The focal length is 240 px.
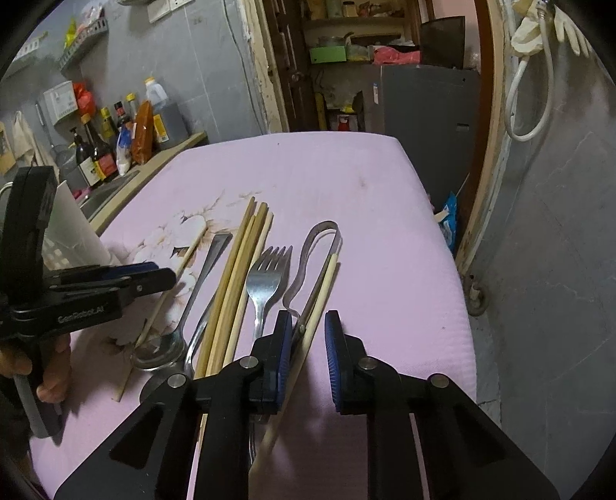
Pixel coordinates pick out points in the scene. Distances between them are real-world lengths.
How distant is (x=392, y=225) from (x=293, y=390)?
0.150 m

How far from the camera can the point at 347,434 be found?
0.094 metres

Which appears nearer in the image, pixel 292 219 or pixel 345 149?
pixel 292 219

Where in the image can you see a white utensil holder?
(73, 231)

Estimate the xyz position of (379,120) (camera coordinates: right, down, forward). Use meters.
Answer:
(0.332, -0.610, 0.897)

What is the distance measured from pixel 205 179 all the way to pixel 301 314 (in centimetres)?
28.0

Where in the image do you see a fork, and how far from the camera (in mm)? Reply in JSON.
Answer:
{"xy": [268, 277], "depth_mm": 161}

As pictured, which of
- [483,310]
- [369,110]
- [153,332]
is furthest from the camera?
[369,110]

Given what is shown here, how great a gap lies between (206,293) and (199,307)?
14 millimetres

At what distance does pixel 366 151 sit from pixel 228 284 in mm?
264

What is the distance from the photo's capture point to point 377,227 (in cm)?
19.4

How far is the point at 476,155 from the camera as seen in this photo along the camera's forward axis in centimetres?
62.6

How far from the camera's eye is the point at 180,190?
0.317m

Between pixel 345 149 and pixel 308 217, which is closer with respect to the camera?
pixel 308 217

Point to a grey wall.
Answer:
[558,231]

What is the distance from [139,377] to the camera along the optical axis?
5.01 inches

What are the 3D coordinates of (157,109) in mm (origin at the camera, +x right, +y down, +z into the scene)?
(-431, -430, 487)

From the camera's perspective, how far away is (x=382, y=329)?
0.432ft

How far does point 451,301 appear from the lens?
133 mm

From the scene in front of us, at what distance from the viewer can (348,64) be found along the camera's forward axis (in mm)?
1307
